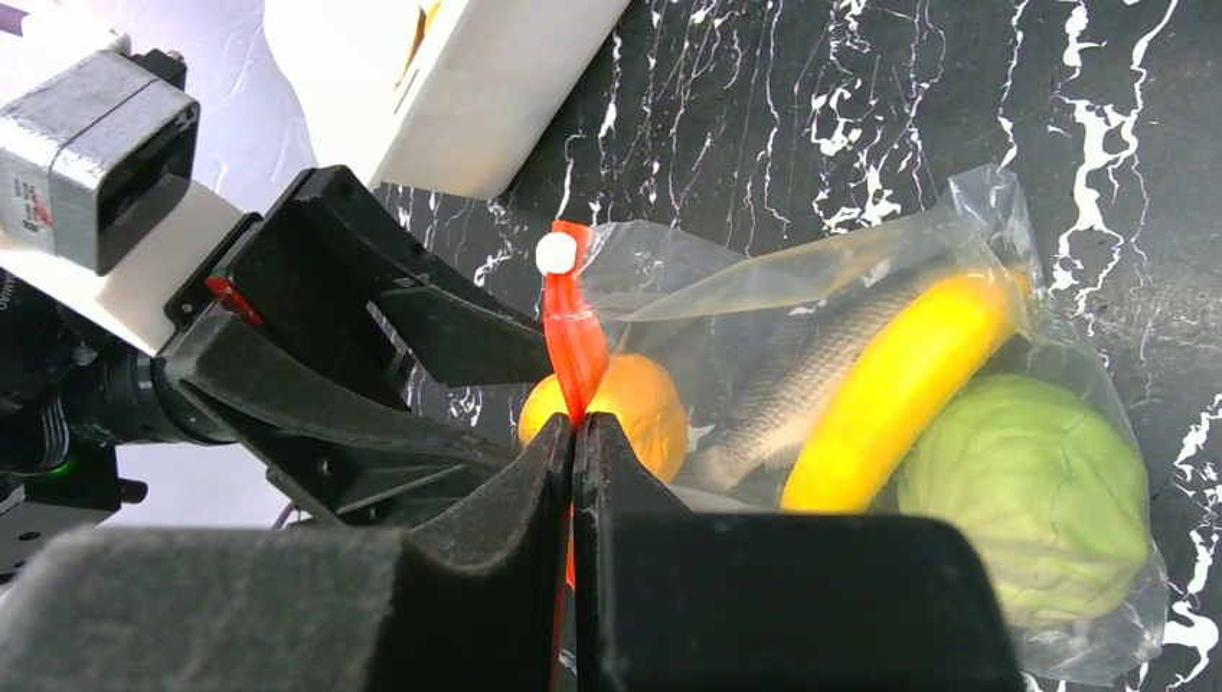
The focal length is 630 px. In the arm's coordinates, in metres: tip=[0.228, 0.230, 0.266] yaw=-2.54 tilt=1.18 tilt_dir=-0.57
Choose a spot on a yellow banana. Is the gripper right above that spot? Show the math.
Yellow banana: pixel (944, 335)
Going straight down, the gripper lands at: (819, 428)
Error right in the image ≈ 0.046 m
Error up in the image ≈ 0.034 m
Image right, in the arm's axes = (cos(yaw), sin(yaw)) = (cos(-2.54), sin(-2.54)) = (-0.824, -0.566)
Image up, in the arm's axes = (-sin(yaw), cos(yaw)) = (0.566, -0.824)
Move = error right · image right + error up · image up = 0.046 · (-0.824, -0.566) + 0.034 · (0.566, -0.824) = (-0.019, -0.054) m
Goal = tip + move = (0.228, 0.230) + (-0.019, -0.054) = (0.209, 0.176) m
Distance to move = √((-0.019)² + (-0.054)²) = 0.057 m
Lined up (within 0.02 m)? 0.057 ≥ 0.02, so no
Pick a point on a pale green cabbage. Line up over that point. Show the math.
Pale green cabbage: pixel (1020, 469)
Going straight down, the gripper lands at: (819, 428)
Error right in the image ≈ 0.064 m
Error up in the image ≈ -0.016 m
Image right, in the arm's axes = (cos(yaw), sin(yaw)) = (cos(-2.54), sin(-2.54)) = (-0.824, -0.566)
Image up, in the arm's axes = (-sin(yaw), cos(yaw)) = (0.566, -0.824)
Move = error right · image right + error up · image up = 0.064 · (-0.824, -0.566) + (-0.016) · (0.566, -0.824) = (-0.062, -0.023) m
Goal = tip + move = (0.228, 0.230) + (-0.062, -0.023) = (0.166, 0.207) m
Distance to move = √((-0.062)² + (-0.023)²) = 0.066 m
Lined up to begin with (within 0.02 m)? 0.066 ≥ 0.02, so no
